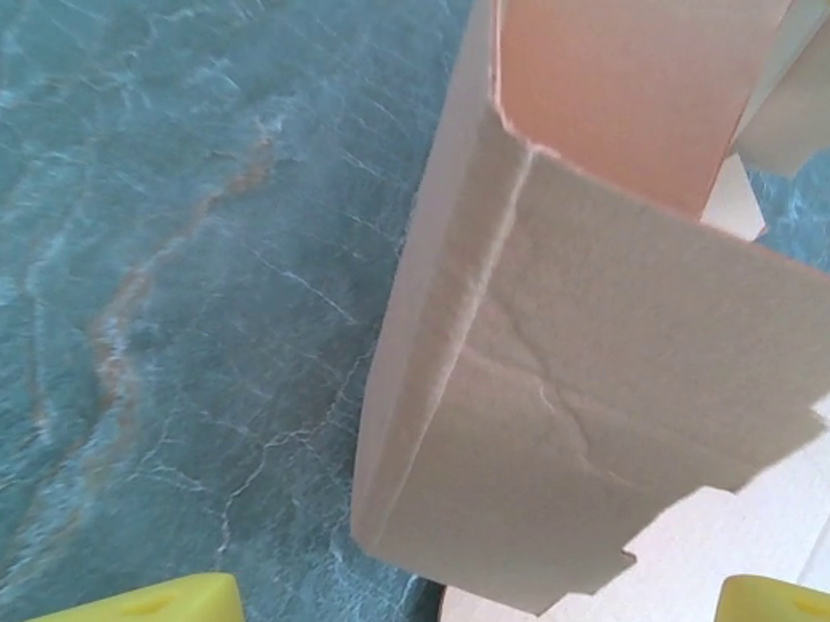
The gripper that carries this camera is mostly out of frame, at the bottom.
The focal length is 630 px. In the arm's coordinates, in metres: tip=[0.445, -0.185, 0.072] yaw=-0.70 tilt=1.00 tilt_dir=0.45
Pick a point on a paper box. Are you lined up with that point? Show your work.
Paper box: at (606, 385)
Spot straight below the gripper: (341, 620)
Error right in the picture ≈ -0.004 m
Error up in the picture ≈ 0.022 m
Picture right, in the arm's axes = (cos(yaw), sin(yaw)) = (cos(-0.70), sin(-0.70)) = (0.765, -0.644)
Picture up, in the arm's axes = (-sin(yaw), cos(yaw)) = (0.644, 0.765)
Move = error right × picture right + error up × picture up = -0.004 × (0.765, -0.644) + 0.022 × (0.644, 0.765) = (0.011, 0.019) m
New position = tip + move = (0.445, -0.185) + (0.011, 0.019) = (0.456, -0.166) m
Length of the move = √(0.011² + 0.019²) = 0.022 m
Lined up (within 0.02 m)? 0.022 ≥ 0.02, so no
